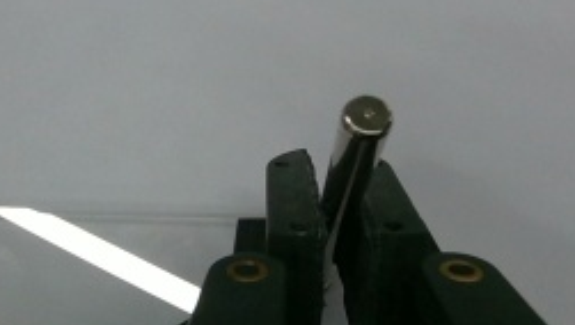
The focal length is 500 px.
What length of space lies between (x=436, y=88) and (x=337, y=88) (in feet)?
0.094

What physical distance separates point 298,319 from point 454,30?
0.367 ft

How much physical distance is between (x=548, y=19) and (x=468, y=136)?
0.055 metres

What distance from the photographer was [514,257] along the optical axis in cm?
12.1

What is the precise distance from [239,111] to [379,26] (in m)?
0.052

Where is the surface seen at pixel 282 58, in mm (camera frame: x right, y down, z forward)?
(-1, -31, 146)

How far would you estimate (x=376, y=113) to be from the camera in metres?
0.066

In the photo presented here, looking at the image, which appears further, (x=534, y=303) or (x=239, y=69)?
(x=239, y=69)

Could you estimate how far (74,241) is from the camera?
0.389 ft

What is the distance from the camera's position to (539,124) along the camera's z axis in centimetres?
13.9

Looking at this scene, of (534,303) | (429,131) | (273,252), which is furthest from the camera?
(429,131)

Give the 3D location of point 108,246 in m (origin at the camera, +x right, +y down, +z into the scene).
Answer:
(-0.043, 0.020, 0.119)

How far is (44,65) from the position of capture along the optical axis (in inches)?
5.57

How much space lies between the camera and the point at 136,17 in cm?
15.1

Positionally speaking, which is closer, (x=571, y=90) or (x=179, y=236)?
(x=179, y=236)

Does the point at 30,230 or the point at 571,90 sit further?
the point at 571,90

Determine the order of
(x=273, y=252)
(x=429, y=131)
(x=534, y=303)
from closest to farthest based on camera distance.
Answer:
(x=273, y=252) < (x=534, y=303) < (x=429, y=131)

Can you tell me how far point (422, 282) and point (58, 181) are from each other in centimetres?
9.6

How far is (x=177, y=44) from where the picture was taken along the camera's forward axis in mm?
147

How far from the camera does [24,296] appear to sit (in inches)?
4.42

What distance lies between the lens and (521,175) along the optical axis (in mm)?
132

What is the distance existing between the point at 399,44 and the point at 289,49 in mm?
33

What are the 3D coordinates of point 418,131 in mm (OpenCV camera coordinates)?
(36, -8, 137)
